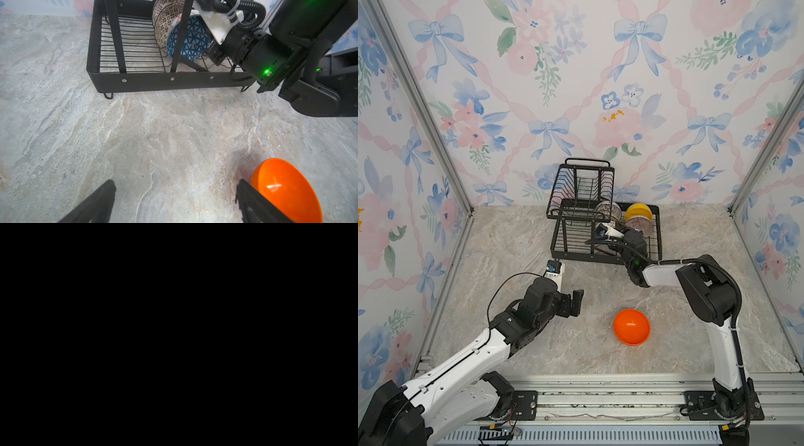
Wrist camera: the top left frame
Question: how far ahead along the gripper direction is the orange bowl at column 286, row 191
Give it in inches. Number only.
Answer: 3.4

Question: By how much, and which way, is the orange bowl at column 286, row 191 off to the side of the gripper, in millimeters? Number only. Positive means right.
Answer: 212

